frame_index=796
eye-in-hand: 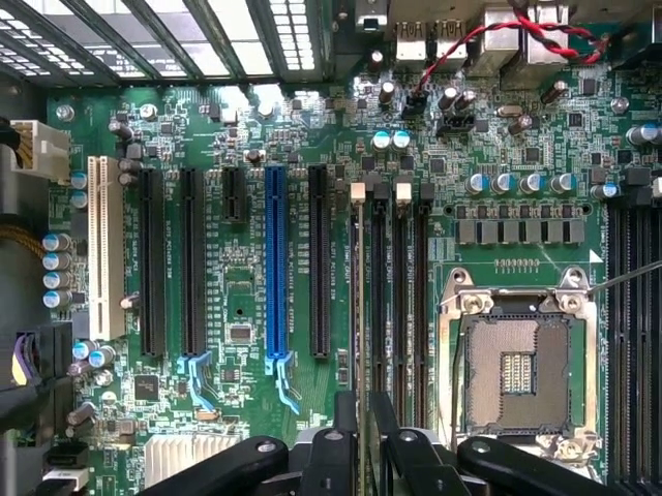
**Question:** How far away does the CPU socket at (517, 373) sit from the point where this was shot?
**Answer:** 7.7 inches

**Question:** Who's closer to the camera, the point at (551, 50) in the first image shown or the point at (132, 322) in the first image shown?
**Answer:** The point at (551, 50) in the first image shown

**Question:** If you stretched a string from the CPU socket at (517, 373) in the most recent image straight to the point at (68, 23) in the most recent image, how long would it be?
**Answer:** 9.5 inches

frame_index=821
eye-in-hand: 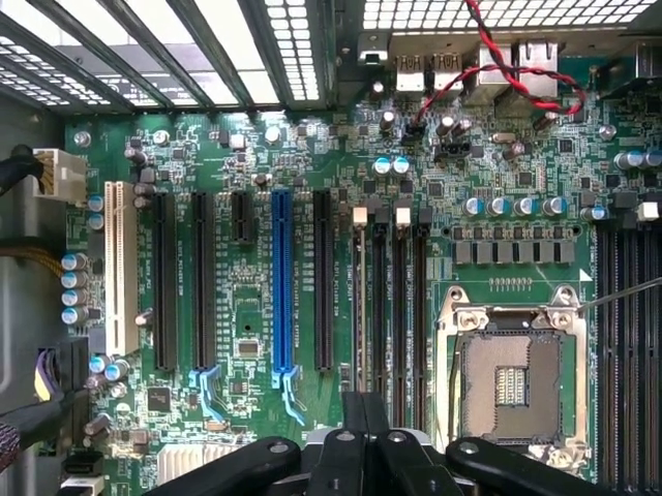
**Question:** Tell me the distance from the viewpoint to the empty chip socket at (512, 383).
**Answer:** 8.1 inches

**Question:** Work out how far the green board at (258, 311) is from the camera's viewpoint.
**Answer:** 8.3 inches

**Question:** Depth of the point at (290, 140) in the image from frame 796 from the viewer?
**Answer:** 7.9 inches

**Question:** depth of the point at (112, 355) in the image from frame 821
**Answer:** 8.3 inches

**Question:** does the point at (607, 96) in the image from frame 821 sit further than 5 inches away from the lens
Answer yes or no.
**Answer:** Yes

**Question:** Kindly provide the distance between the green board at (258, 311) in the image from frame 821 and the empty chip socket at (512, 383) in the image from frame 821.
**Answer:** 5.3 inches

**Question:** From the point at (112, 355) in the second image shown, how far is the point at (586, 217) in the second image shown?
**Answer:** 10.0 inches

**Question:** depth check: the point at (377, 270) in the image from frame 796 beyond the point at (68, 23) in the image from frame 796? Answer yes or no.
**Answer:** Yes

